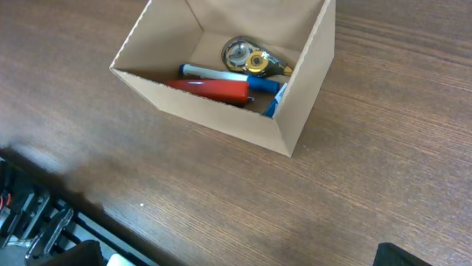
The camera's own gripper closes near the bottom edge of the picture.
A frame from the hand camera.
To aim directly at the box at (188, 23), the end effector must shift, in its own camera frame, up.
To line the gripper up with the box, it needs to move 69 millimetres left.
The separation between the fingertips and the red marker measures 251 millimetres.
From the lens, the box is about 368 millimetres away.
